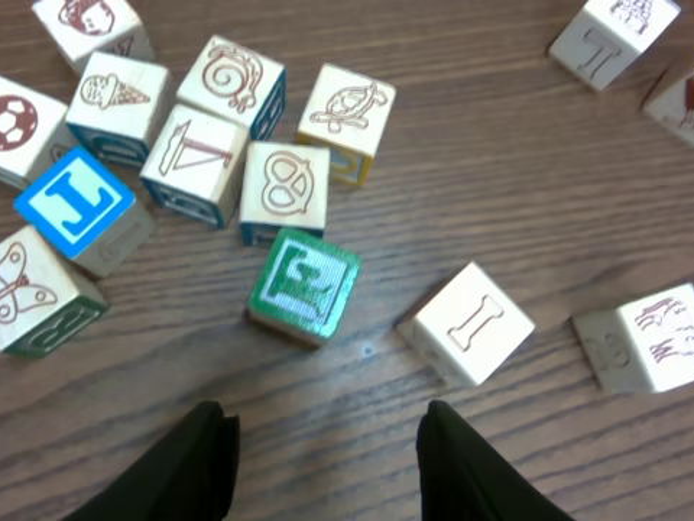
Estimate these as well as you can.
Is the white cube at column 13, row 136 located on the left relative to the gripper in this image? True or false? True.
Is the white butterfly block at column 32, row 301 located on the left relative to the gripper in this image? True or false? True.
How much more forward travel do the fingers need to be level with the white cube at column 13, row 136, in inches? 3.6
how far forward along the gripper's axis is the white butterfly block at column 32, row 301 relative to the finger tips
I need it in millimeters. 56
